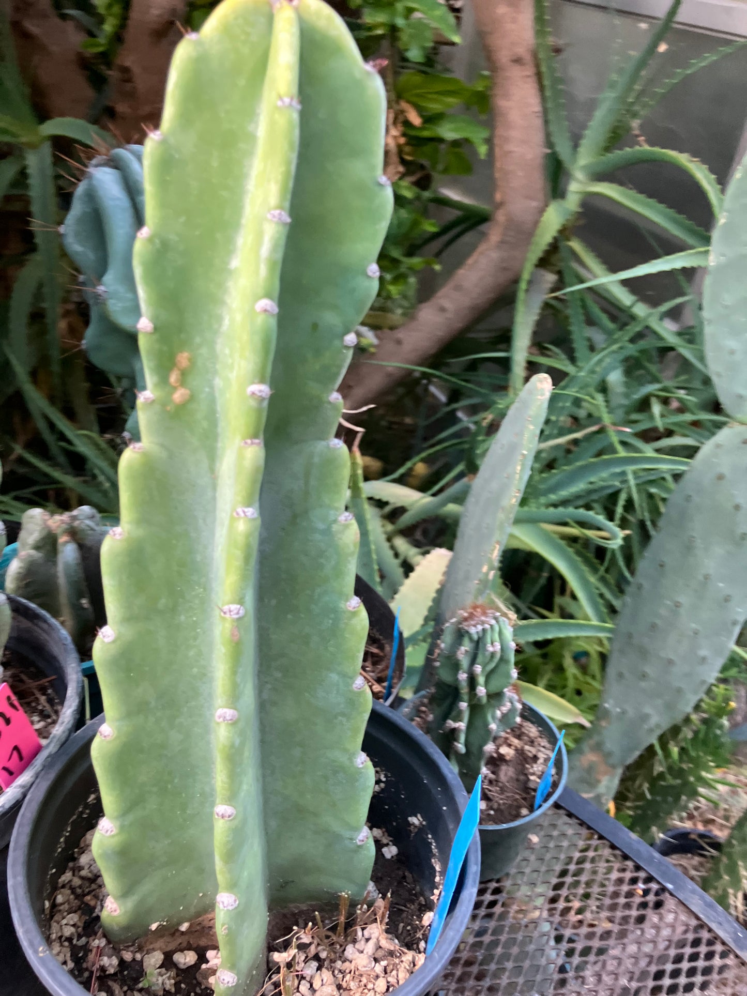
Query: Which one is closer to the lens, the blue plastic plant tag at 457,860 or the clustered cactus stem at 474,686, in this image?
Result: blue plastic plant tag
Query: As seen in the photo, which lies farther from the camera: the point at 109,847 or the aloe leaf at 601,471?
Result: aloe leaf at 601,471
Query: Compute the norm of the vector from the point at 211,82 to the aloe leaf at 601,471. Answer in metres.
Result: 0.51
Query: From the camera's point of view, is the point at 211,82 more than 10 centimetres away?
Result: yes
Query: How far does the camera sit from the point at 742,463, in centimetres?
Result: 52
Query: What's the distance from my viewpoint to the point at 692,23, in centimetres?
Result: 84
